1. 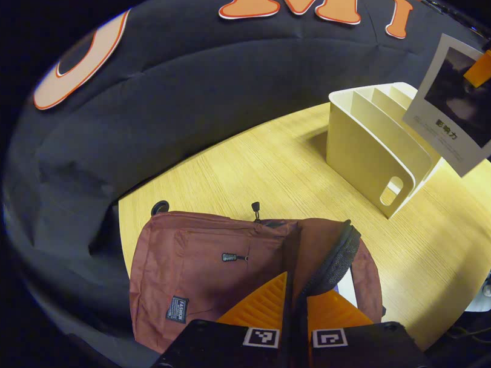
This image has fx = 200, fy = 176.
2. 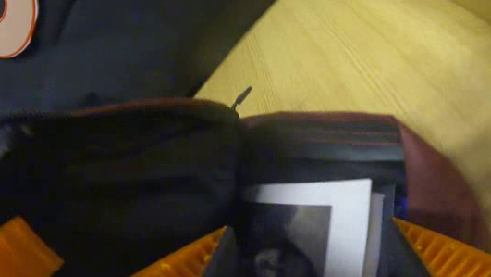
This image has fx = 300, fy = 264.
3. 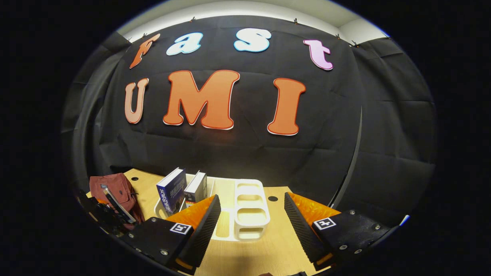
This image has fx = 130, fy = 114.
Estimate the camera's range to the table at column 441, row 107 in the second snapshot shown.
21.0 centimetres

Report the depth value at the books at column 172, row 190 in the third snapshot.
30.2 centimetres

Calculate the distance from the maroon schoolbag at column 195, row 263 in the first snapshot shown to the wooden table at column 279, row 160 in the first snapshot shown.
32.2 centimetres

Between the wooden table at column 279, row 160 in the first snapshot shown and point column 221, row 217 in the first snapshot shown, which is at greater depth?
The wooden table at column 279, row 160 in the first snapshot shown

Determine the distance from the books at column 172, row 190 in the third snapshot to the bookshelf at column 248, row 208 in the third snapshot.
22.8 centimetres

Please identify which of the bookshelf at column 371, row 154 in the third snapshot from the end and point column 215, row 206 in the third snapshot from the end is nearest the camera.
The bookshelf at column 371, row 154 in the third snapshot from the end

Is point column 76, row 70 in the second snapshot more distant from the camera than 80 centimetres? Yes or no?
No

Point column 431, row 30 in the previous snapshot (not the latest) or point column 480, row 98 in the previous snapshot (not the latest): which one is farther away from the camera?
Point column 431, row 30 in the previous snapshot (not the latest)

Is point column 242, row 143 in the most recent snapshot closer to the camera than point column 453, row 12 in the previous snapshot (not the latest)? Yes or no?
No

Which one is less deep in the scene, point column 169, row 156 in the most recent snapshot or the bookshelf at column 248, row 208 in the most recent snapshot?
The bookshelf at column 248, row 208 in the most recent snapshot

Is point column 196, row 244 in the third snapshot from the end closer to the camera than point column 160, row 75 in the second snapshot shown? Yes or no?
Yes

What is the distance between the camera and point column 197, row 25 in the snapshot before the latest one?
48.0 centimetres

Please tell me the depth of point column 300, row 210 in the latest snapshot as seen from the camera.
9.4 centimetres

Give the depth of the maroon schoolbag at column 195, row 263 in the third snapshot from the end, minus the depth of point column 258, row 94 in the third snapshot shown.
-28.1 centimetres

